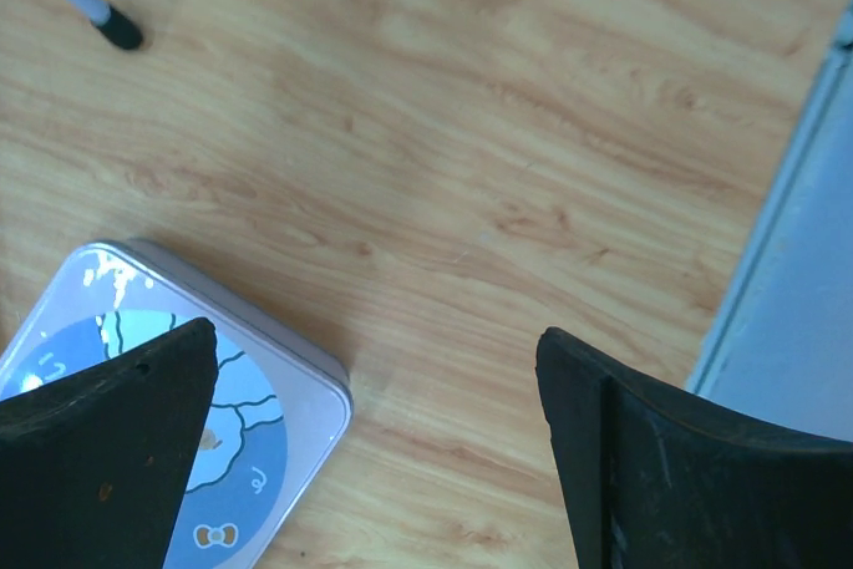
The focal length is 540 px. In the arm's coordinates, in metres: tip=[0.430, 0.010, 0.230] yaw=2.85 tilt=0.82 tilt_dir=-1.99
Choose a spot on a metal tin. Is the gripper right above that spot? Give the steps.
Metal tin: pixel (125, 291)
Going straight down, the gripper lands at: (348, 272)
Error right in the image ~ -0.125 m
Error up in the image ~ -0.005 m
Image right, in the arm's axes = (cos(yaw), sin(yaw)) = (cos(2.85), sin(2.85)) = (-0.958, 0.287)
Image up, in the arm's axes = (-sin(yaw), cos(yaw)) = (-0.287, -0.958)
Move = error right * image right + error up * image up = -0.125 * (-0.958, 0.287) + (-0.005) * (-0.287, -0.958) = (0.121, -0.031) m
New position = tip + move = (0.430, 0.010) + (0.121, -0.031) = (0.551, -0.021) m
Length of the move = sqrt(0.121**2 + (-0.031)**2) = 0.125 m
Lined up (within 0.02 m)? 0.125 >= 0.02, so no
